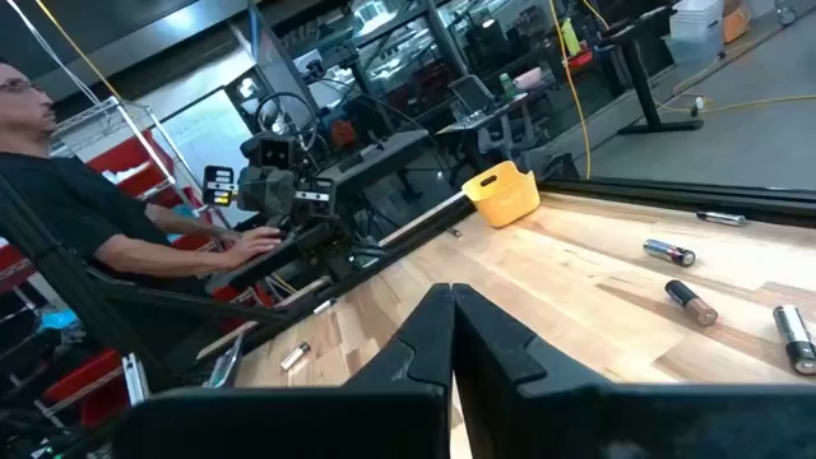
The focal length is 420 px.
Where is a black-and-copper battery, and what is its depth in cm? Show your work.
Pixel: (658, 249)
Edges: (644, 246), (693, 260)
Span in the image = sqrt((693 - 644)**2 + (260 - 246)**2) = 51 px
Actual span ~ 4.9 cm
Distance from the camera = focal length * actual span / span in the image = 420 * 4.9 / 51 = 40.4 cm
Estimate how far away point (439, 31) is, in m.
3.75
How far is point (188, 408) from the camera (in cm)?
3.4
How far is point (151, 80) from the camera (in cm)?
324.1
